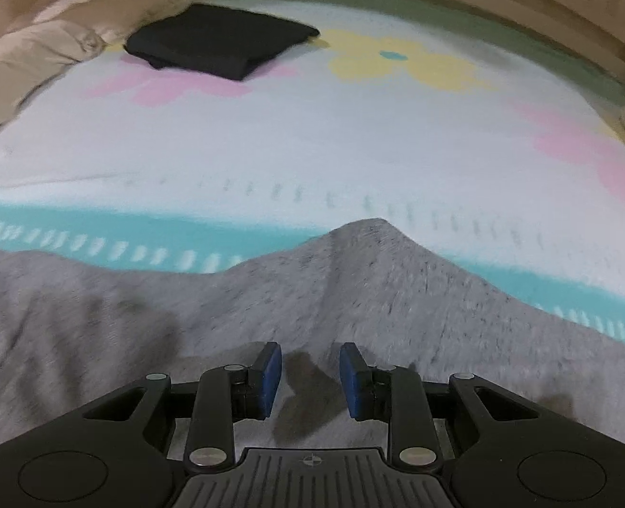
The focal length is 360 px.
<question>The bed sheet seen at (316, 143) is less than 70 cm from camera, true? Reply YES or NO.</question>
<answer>YES</answer>
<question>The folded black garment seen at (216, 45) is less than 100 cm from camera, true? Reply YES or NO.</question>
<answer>YES</answer>
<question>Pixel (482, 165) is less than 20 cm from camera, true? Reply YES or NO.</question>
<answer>NO</answer>
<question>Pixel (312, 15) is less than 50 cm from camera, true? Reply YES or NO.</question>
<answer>NO</answer>
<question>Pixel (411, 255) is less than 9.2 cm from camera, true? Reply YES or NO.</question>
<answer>NO</answer>
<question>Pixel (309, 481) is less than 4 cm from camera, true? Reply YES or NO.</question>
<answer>NO</answer>
